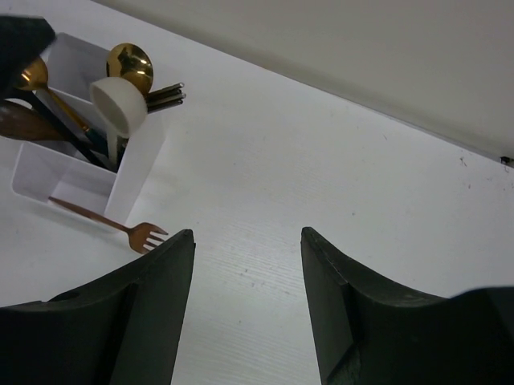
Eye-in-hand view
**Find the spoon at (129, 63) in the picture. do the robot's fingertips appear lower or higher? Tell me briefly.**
In the picture, the robot's fingertips appear lower than the spoon at (129, 63).

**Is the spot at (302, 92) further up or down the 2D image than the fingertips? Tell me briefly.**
The spot at (302, 92) is further up in the 2D image.

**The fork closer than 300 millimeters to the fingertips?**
yes

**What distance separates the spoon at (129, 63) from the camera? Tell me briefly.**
Somewhere near 253 millimeters.

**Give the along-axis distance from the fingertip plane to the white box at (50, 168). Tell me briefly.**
162 millimeters forward.

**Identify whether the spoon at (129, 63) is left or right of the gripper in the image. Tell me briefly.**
Left, I think.

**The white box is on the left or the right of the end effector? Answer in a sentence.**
Pretty sure it's left.

